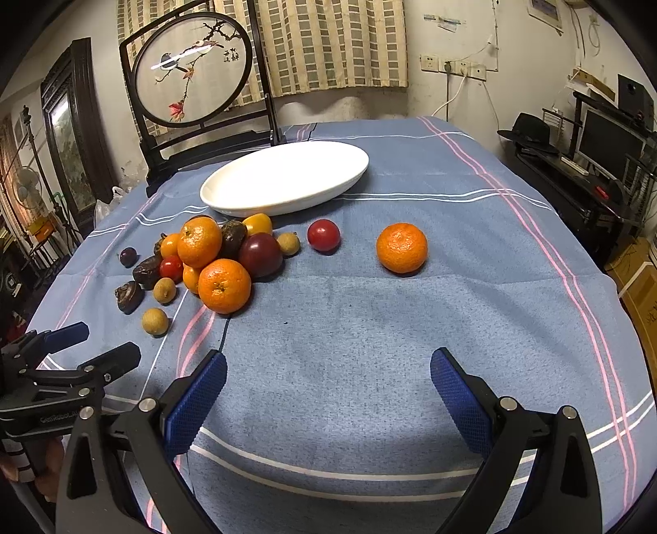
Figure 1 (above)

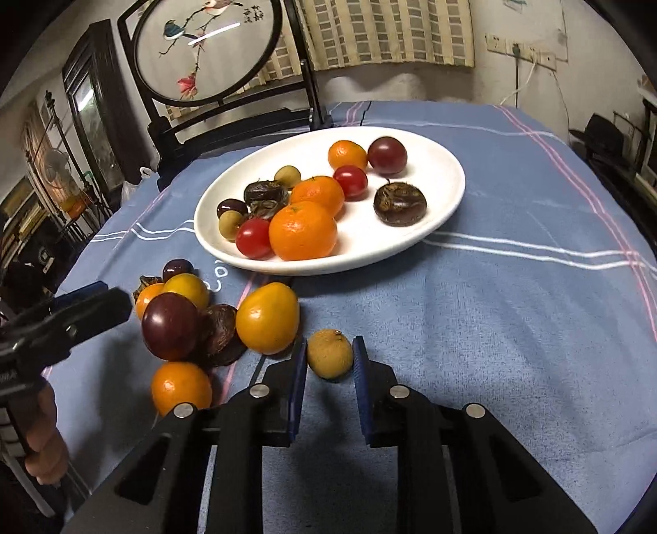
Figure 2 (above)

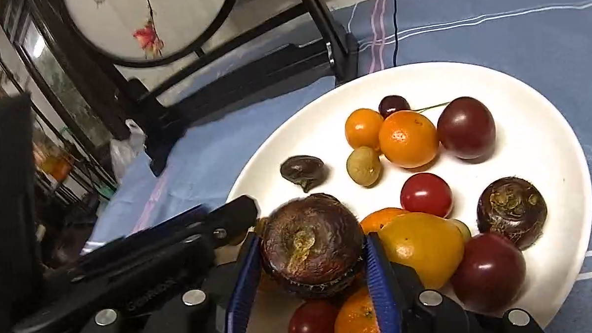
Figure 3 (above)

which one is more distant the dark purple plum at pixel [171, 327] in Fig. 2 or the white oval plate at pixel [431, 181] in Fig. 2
the white oval plate
